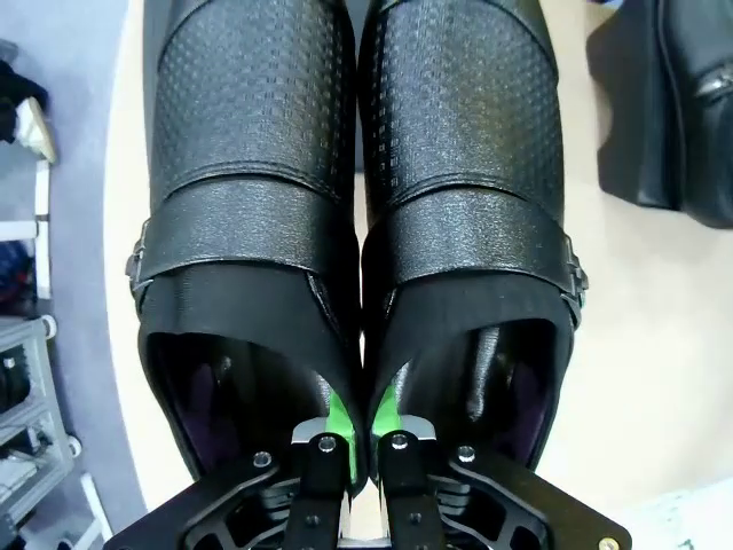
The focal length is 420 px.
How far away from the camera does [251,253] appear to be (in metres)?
0.10

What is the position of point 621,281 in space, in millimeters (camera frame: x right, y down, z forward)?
(261, 0, 369)

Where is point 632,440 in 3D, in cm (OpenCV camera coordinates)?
(31.5, 18.8, 39.4)

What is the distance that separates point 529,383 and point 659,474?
48.3 centimetres

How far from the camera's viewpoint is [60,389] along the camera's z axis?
4.251ft

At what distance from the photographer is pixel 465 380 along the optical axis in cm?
14.0

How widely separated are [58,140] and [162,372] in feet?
5.28

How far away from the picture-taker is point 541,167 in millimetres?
116

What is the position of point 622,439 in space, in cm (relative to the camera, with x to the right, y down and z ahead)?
(29.8, 18.3, 39.3)

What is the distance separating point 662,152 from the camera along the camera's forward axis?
11.03 inches

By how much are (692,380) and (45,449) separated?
184.2 cm

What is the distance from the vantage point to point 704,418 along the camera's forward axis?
396 millimetres

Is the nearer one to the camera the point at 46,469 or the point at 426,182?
the point at 426,182

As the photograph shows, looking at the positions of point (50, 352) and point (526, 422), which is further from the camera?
point (50, 352)

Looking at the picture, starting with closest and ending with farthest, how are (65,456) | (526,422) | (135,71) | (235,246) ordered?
(235,246)
(526,422)
(135,71)
(65,456)

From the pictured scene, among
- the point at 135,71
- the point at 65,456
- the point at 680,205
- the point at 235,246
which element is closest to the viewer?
the point at 235,246

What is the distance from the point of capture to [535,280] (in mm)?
103

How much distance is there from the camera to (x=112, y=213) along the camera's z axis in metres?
0.35

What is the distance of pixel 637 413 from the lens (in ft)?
1.28

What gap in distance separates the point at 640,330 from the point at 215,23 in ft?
1.50

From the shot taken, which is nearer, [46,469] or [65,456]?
[46,469]

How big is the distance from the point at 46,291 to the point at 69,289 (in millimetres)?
114

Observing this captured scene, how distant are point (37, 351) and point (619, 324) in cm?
161.9
